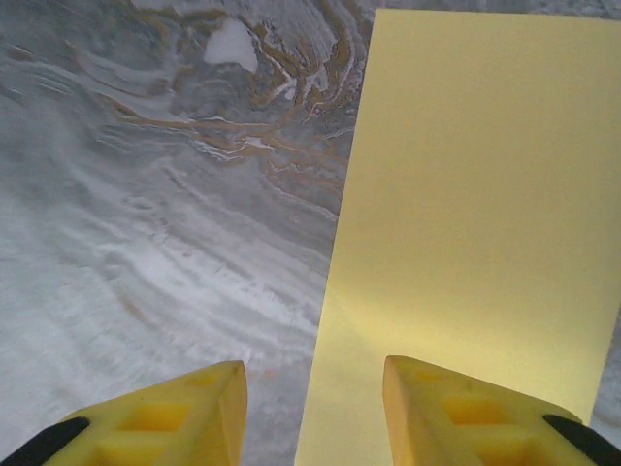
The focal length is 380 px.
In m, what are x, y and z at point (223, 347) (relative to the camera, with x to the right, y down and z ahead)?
(-0.036, 0.046, 0.154)

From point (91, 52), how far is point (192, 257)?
0.09 meters

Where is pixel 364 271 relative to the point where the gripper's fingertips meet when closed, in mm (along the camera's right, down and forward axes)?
(18, -21, 48)

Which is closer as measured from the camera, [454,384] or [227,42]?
[454,384]

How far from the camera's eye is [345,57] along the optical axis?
0.444 feet

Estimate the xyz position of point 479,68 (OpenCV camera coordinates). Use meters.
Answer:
(0.057, -0.056, 0.128)

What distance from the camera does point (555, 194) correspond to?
0.13 meters

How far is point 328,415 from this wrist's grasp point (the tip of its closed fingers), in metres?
0.07

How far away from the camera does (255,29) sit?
0.14 meters

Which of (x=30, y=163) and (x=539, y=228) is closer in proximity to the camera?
(x=539, y=228)

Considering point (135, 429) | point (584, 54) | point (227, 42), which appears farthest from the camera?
point (227, 42)

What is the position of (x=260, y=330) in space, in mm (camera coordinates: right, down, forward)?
(-20, 39, 151)

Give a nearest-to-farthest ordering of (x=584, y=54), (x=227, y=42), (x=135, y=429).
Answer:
(x=135, y=429) < (x=584, y=54) < (x=227, y=42)

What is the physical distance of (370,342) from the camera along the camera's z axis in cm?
14.3

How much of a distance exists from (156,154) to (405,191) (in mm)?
98

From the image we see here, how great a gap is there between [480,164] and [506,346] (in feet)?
0.21

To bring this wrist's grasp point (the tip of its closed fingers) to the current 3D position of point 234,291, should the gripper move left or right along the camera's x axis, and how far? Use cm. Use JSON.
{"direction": "left", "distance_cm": 3.2}

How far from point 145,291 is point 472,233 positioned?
0.431 feet

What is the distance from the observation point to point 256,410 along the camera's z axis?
0.507 ft

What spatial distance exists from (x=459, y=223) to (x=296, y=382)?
0.286ft

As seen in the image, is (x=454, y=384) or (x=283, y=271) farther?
(x=283, y=271)

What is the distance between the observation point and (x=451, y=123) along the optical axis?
0.431 ft

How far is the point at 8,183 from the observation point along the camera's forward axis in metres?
0.17

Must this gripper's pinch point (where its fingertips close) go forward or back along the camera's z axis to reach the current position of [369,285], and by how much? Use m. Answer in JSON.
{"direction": "forward", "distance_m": 0.048}

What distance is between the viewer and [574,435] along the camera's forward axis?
0.189 feet

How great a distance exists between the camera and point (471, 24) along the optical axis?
0.13m

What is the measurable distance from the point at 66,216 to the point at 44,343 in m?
0.06
